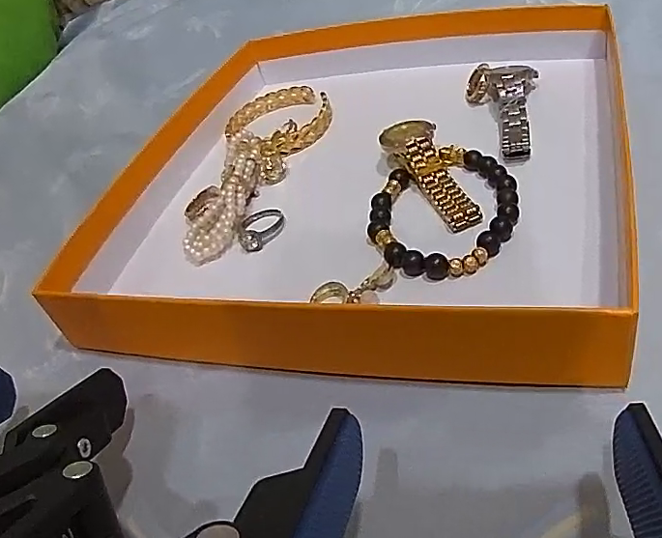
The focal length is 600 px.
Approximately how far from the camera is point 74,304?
0.200 meters

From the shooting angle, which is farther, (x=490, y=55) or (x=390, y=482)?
(x=490, y=55)

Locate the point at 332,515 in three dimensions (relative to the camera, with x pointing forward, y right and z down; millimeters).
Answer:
(97, -1, 42)

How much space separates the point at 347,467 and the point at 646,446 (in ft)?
0.180

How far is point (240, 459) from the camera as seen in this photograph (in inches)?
6.59

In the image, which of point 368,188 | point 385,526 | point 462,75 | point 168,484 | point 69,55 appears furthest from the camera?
point 69,55

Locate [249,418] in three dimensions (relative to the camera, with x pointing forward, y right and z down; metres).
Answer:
(0.177, -0.026, 0.044)

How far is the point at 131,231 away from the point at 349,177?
10.0 cm

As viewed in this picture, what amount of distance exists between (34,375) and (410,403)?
0.160 meters

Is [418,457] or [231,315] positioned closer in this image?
[418,457]

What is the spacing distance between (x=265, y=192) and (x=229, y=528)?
7.67 inches

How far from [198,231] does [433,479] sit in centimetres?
15.0

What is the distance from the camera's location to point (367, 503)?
145 millimetres

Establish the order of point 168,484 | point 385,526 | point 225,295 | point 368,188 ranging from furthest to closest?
point 368,188 > point 225,295 > point 168,484 > point 385,526

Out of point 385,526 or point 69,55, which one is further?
point 69,55

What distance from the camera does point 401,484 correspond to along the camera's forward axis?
0.479 ft

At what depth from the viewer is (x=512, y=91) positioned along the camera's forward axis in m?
0.245

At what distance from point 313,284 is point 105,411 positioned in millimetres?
85

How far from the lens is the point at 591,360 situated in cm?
13.8

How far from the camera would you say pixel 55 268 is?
0.715ft

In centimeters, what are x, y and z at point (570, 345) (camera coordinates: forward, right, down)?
(13.7, 5.8, 1.9)

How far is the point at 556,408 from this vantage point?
147 millimetres

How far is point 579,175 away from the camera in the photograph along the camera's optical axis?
8.28 inches
